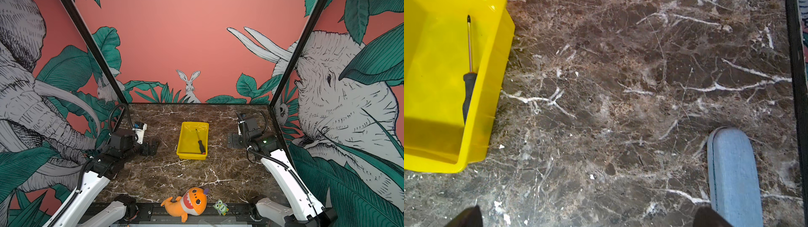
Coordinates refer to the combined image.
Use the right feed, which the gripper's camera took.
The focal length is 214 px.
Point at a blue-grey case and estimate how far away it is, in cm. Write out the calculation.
Pixel: (734, 184)
Edge pixels: (710, 191), (759, 187)
Apparent size = √((759 - 710)² + (191 - 187)²) = 49 px
Real size ≈ 6.6 cm
Depth = focal length × real size / apparent size = 214 × 6.6 / 49 = 28.8 cm
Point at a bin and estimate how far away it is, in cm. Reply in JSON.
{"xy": [409, 72], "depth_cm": 35.2}
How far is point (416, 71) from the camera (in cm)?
35.3
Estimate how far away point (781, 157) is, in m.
0.33
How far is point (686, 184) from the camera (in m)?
0.32
